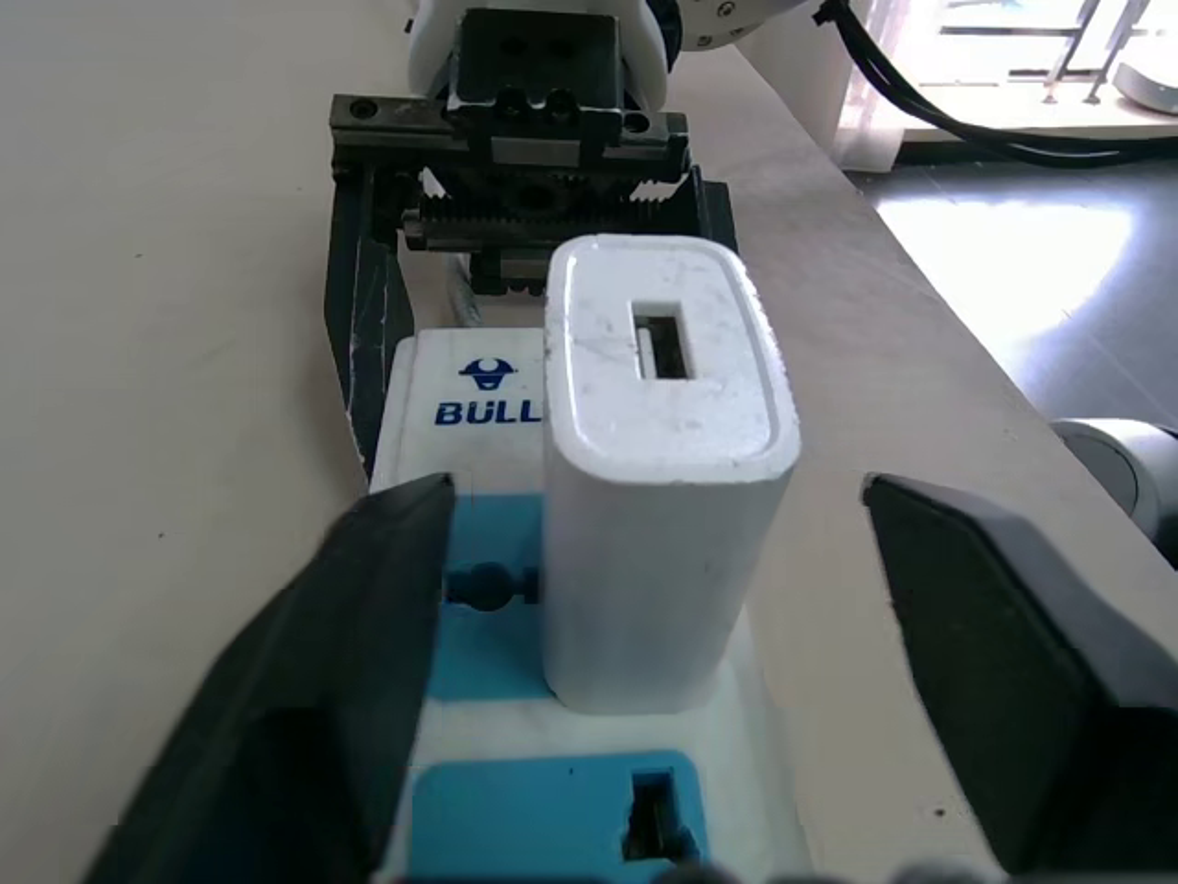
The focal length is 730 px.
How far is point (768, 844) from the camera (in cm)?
8.6
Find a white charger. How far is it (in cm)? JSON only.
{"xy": [670, 477], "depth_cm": 6.6}
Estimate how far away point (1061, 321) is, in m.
1.36
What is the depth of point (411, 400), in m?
0.13
